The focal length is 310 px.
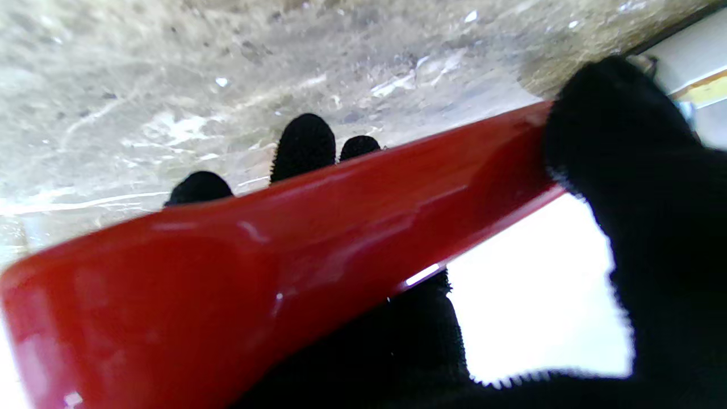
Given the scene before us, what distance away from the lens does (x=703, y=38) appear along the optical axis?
0.525 feet

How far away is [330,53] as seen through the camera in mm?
112

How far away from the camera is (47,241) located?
0.22m

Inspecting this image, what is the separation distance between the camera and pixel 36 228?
19.1cm

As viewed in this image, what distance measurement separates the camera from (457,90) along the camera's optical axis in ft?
0.59

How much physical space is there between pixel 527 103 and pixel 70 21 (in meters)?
0.28

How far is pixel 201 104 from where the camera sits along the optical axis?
0.12 m

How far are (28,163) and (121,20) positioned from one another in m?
0.09

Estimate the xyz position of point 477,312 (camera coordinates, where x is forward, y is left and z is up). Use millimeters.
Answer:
(571, -227, -200)

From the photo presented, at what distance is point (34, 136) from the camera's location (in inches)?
4.13

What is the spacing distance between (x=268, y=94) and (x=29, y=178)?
0.361 feet

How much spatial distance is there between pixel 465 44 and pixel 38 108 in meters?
0.15

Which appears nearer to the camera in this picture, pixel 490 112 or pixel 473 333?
pixel 490 112

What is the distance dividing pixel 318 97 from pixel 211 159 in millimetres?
73

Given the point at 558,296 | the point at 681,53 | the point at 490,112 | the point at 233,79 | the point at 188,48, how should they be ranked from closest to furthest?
the point at 188,48, the point at 233,79, the point at 681,53, the point at 490,112, the point at 558,296

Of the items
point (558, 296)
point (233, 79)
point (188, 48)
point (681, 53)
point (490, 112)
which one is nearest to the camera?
point (188, 48)

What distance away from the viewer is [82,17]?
7.0cm

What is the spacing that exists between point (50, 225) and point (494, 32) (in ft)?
0.90

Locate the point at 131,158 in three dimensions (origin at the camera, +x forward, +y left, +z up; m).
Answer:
(0.142, 0.103, 0.021)

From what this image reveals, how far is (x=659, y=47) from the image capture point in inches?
7.05

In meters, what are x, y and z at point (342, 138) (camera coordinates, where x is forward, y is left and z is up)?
(0.207, 0.008, 0.043)

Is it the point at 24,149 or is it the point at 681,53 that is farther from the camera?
the point at 681,53

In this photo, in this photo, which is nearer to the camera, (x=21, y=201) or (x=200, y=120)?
(x=200, y=120)
